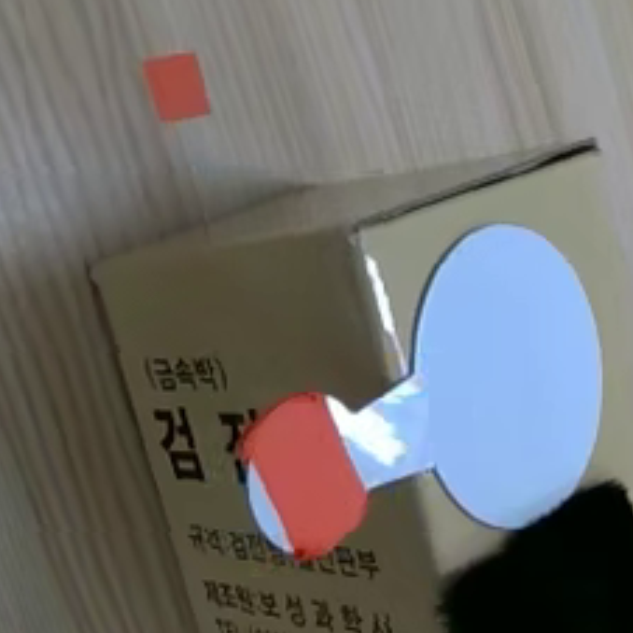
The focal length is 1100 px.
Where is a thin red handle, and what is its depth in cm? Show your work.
Pixel: (295, 466)
Edges: (286, 398), (326, 550)
Size in pixels = sqrt((326 - 286)^2 + (550 - 398)^2) = 157 px
True size: about 3.0 cm
Depth = focal length * true size / size in pixels = 1100 * 3.0 / 157 = 21.0 cm
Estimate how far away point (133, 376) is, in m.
0.292
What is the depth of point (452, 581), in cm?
23.6
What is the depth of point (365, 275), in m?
0.225
